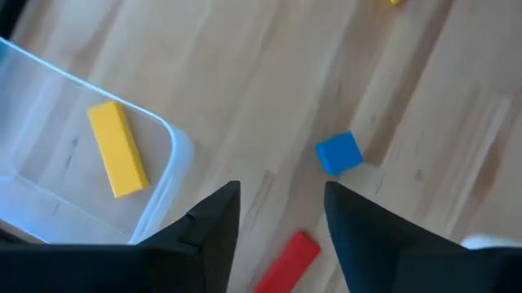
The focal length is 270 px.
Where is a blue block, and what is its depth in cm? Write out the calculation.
Location: (339, 155)
Endpoints: (321, 162), (357, 145)
Size in the image = √((357 - 321)² + (162 - 145)²) = 40 px
Real size ≈ 3.5 cm
Distance = focal length · real size / size in the image = 270 · 3.5 / 40 = 23.6 cm
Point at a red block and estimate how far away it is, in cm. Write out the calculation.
Location: (285, 273)
Endpoints: (276, 260), (300, 278)
Size in the image = √((300 - 276)² + (278 - 260)²) = 30 px
Real size ≈ 3.0 cm
Distance = focal length · real size / size in the image = 270 · 3.0 / 30 = 27.0 cm
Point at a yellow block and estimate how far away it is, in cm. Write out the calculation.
Location: (109, 124)
Endpoints: (103, 104), (132, 192)
Size in the image = √((132 - 103)² + (192 - 104)²) = 93 px
Real size ≈ 9.0 cm
Distance = focal length · real size / size in the image = 270 · 9.0 / 93 = 26.1 cm
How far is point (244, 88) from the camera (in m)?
0.269
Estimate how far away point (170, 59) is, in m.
0.273
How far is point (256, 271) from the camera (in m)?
0.265
